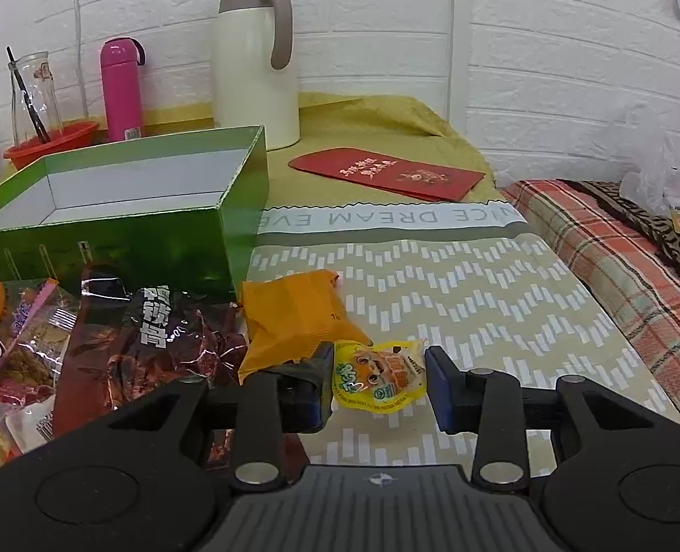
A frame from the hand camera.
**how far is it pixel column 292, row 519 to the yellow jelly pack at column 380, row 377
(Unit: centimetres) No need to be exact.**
9 centimetres.

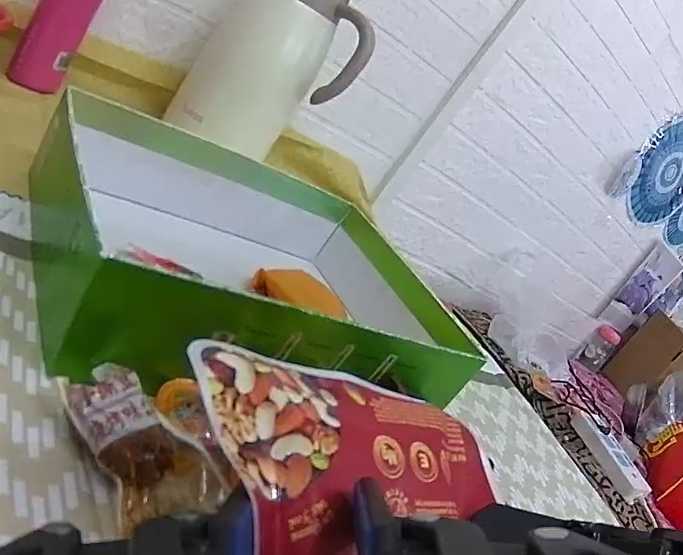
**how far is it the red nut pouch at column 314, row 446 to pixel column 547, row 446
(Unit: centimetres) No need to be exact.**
47 centimetres.

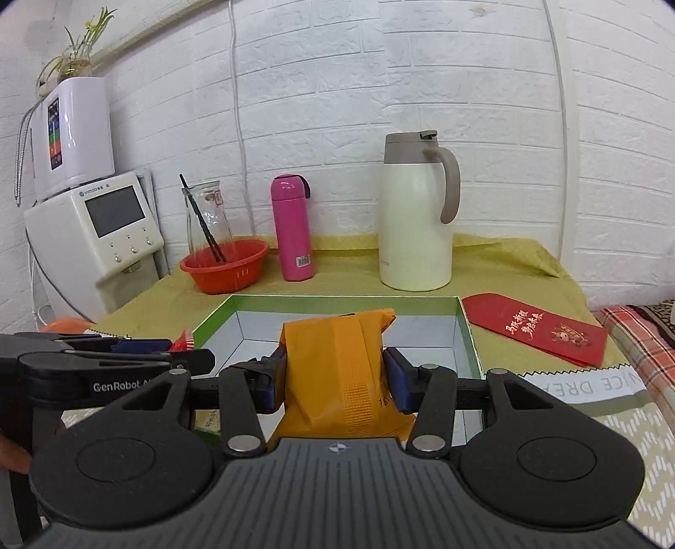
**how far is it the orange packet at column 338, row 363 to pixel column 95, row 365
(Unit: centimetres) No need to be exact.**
12 centimetres.

